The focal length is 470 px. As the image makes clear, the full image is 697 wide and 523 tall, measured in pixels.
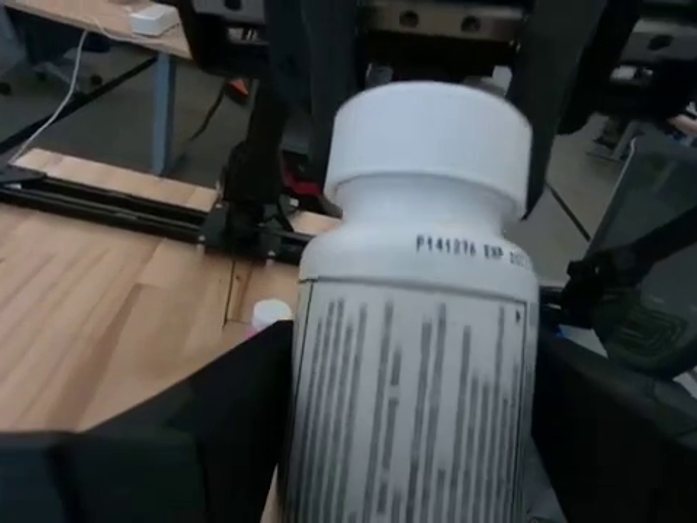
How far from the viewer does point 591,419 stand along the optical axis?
0.245ft

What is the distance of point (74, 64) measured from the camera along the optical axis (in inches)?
135.41

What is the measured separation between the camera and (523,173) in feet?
0.327

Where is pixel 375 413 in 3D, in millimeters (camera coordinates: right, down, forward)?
(5, 25, 78)

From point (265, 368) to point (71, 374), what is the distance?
0.525 m

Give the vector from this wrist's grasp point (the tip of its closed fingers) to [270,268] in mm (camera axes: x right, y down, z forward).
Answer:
(-138, -10, 648)

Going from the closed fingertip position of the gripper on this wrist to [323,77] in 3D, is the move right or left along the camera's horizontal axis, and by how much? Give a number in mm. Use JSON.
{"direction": "left", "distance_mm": 21}

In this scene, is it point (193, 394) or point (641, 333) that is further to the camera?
point (641, 333)

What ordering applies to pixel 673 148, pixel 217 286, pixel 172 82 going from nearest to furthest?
pixel 217 286, pixel 673 148, pixel 172 82

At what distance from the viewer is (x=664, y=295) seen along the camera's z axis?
1.165 meters

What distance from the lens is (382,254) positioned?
81 mm

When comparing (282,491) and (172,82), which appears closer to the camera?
(282,491)

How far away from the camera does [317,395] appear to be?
0.275ft

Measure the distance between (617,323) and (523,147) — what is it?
1334mm

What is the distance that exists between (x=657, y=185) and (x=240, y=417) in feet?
3.899

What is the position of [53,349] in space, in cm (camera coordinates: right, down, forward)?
(-32.9, 9.8, 53.2)

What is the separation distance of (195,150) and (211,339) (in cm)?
271.5

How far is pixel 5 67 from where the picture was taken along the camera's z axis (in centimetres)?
335.1

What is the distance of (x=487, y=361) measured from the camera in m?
0.080

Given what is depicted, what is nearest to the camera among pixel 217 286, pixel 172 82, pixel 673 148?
pixel 217 286

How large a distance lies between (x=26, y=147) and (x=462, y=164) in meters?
3.178

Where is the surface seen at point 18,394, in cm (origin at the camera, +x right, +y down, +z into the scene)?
(-33.1, 13.3, 47.9)

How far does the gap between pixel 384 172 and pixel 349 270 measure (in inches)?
0.81

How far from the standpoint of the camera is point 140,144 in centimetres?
296.3

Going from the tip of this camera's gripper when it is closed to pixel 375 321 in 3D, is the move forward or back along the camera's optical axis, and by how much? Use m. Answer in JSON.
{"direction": "back", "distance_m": 0.029}

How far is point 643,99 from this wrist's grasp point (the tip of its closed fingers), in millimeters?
140

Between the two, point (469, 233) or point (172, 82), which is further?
point (172, 82)
